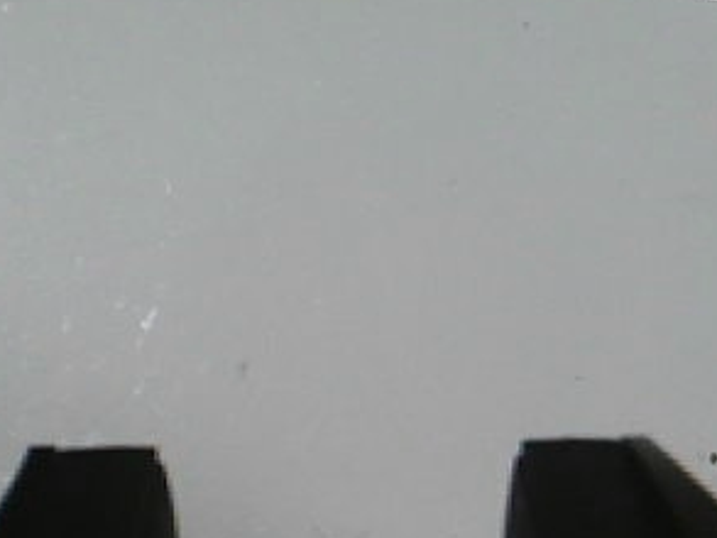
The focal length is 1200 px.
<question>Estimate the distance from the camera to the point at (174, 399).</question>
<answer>Approx. 367 mm.</answer>
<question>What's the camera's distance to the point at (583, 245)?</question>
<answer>Approx. 420 mm.</answer>
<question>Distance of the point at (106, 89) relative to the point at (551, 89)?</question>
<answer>Approx. 165 mm.</answer>
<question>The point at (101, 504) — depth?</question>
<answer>Approx. 102 mm.</answer>
